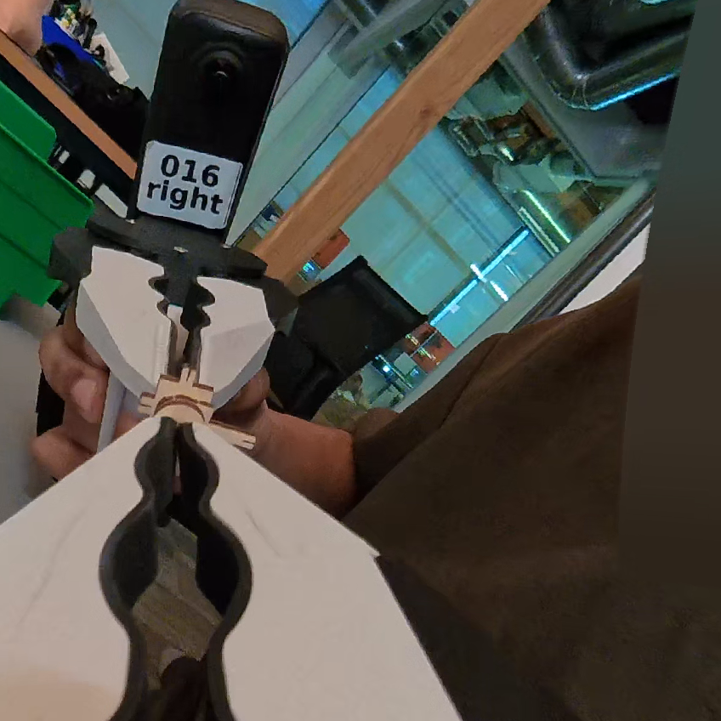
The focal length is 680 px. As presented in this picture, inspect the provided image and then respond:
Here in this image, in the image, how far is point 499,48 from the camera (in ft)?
9.43

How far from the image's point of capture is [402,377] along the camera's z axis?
5220 mm

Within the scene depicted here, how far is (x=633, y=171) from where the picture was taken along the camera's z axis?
422.9cm

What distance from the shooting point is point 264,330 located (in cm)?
21.7

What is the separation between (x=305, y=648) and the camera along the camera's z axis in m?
0.08

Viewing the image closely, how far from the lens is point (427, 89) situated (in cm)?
284.8

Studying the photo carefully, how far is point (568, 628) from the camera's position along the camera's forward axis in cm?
24.2
